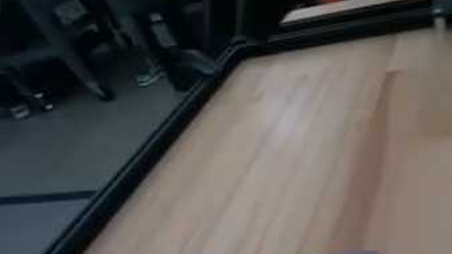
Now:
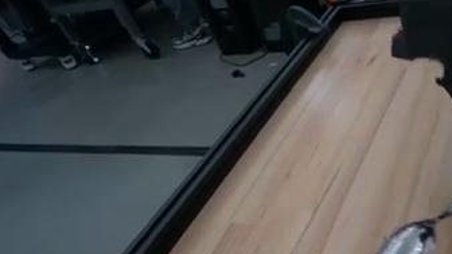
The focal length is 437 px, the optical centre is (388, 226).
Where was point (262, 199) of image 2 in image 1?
[139, 240]
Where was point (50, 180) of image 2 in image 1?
[4, 233]
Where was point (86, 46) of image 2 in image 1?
[38, 94]
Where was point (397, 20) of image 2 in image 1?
[291, 55]
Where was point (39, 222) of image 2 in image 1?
out of view
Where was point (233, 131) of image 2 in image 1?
[119, 177]
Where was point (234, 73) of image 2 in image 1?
hidden
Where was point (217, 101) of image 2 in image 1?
hidden
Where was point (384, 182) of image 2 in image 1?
[248, 213]
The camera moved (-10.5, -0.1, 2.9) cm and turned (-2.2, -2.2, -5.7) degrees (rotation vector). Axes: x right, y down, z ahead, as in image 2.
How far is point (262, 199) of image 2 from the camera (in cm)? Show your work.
In image 1: (139, 240)
Lens distortion: small
Corrected for the turn = (139, 240) rotated by (2.2, 2.2, 5.7) degrees = (161, 200)
Disparity in x = 161 - 262 = -101 px
Pixels from centre = 161 - 388 = -227 px
Depth = (focal length * move right - pixels from centre * move ahead) / disparity = (437 * (-10.5) - (-227) * 2.9) / (-101) = (-4588.5 - (-658.3)) / (-101) = -3930.2 / (-101) = 38.9 cm
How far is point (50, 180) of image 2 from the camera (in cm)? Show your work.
In image 1: (4, 233)
Lens distortion: too large to triangulate
Estimated depth ~ 219.4 cm
